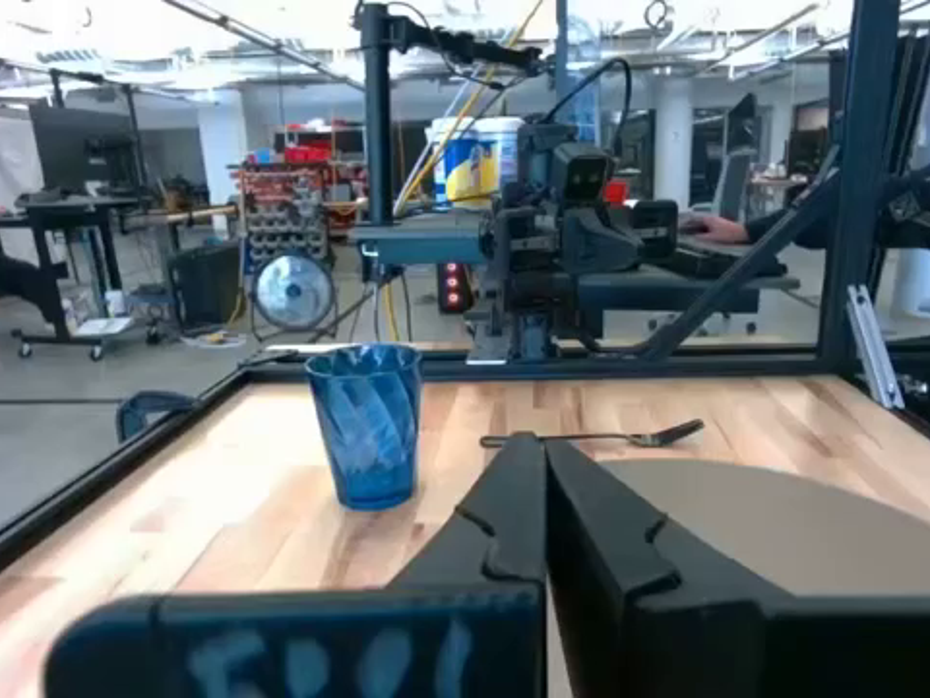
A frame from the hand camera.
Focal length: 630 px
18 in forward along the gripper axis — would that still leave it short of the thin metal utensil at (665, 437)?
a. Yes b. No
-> b.
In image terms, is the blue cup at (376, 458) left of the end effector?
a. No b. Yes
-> b.
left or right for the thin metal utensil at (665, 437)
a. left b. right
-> b.
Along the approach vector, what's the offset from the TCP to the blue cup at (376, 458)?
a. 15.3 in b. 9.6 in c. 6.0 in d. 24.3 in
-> b.
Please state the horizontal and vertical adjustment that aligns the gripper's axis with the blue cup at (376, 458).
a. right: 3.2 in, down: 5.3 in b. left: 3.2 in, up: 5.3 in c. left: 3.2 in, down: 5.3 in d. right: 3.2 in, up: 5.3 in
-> c.
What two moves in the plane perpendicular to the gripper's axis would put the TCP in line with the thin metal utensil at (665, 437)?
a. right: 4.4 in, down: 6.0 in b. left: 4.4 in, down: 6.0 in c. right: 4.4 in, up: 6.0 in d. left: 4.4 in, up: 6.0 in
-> a.
